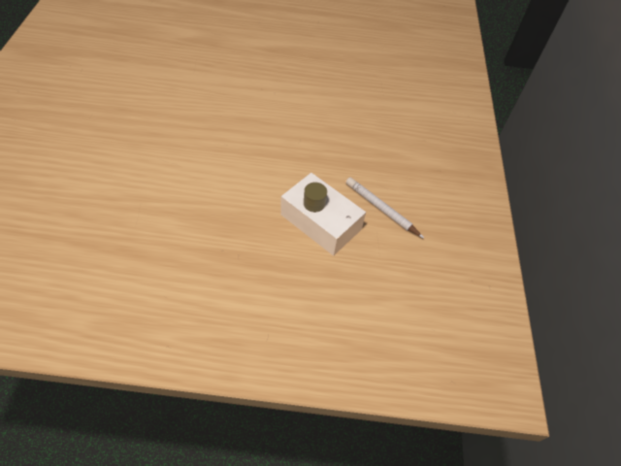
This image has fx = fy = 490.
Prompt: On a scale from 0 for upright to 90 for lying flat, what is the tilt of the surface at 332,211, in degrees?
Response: 90°.

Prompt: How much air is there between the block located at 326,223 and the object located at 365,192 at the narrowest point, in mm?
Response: 46 millimeters.

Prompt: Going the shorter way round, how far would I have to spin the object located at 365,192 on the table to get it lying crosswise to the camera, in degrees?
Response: 45°.

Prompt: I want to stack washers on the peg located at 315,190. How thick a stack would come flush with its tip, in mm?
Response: 27 millimeters.

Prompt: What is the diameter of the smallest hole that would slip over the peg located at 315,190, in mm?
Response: 32 millimeters.

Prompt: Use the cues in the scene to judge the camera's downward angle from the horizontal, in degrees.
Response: 55°.

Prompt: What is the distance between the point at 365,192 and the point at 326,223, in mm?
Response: 111 millimeters.

